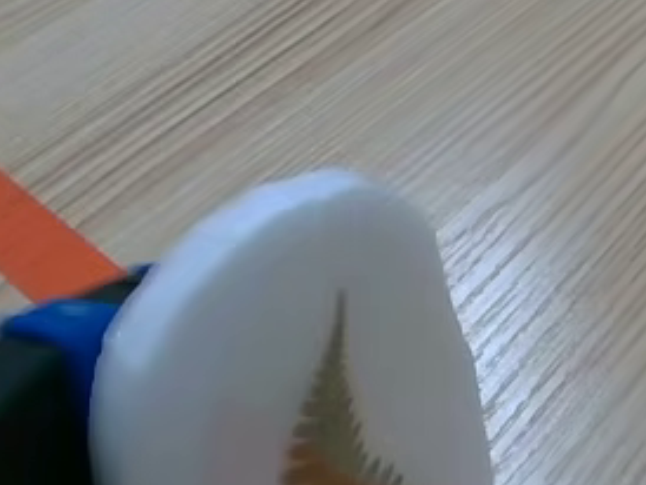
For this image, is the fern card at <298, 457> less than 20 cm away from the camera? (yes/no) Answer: yes
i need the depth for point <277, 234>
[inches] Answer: roughly 4.1 in
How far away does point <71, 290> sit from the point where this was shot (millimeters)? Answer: roughly 231 mm
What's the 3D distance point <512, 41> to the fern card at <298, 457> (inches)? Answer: roughly 7.3 in
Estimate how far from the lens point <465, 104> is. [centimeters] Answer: roughly 25.4 cm
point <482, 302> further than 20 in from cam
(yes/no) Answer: no
